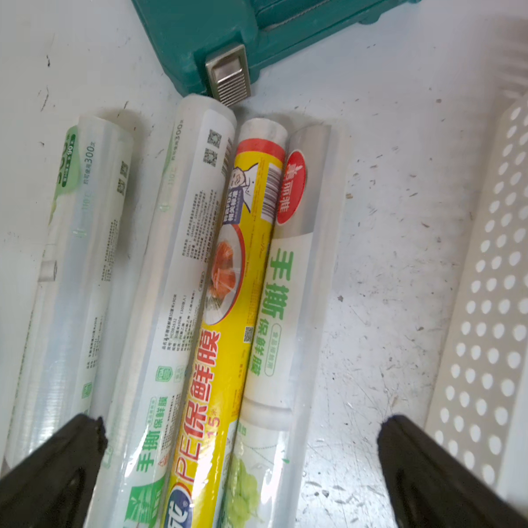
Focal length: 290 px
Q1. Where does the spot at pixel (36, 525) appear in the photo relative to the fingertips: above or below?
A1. below

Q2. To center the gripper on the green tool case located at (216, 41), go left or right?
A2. left

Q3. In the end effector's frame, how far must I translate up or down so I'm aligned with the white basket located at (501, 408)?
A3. down: 51 mm

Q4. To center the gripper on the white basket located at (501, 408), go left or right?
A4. right

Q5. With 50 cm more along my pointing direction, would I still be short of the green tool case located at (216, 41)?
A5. no

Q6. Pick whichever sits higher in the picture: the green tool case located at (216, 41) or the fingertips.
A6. the green tool case located at (216, 41)

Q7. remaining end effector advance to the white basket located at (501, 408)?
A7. approximately 47 mm

